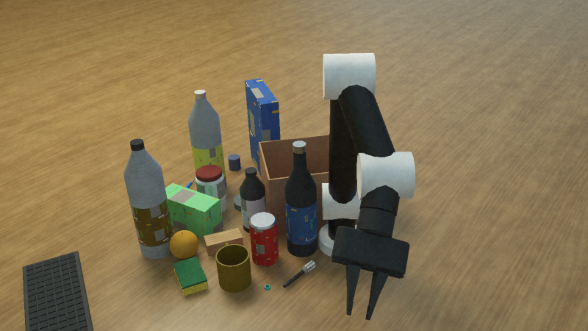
1. So how far away from us is the jar @ (212,183) in this picture? Tell me briefly.
That's 1.41 m.
2. What's the straight distance from the block @ (221,240) over to the spot at (320,142)? Tell me briefly.
Best guess: 0.40 m.
3. Estimate the distance from the camera to the box @ (194,210). Tell me briefly.
1.35 m.
4. How distant is the bottle @ (300,206) from the box @ (194,210)? Tell me briefly.
I get 0.30 m.
5. Measure how far the jar @ (212,183) and the spot at (9,282) are from each other. Tell me briefly.
About 0.54 m.
